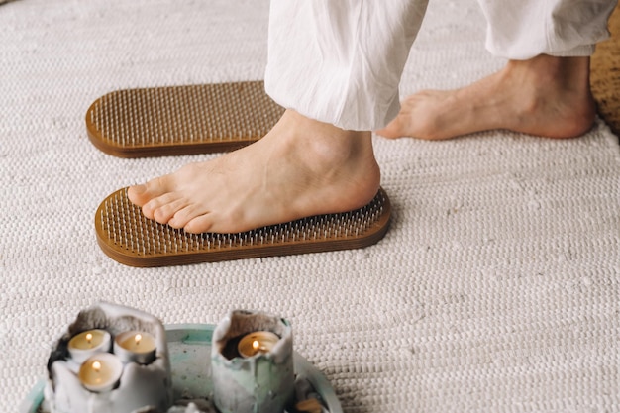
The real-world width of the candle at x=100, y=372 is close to 3.8cm.
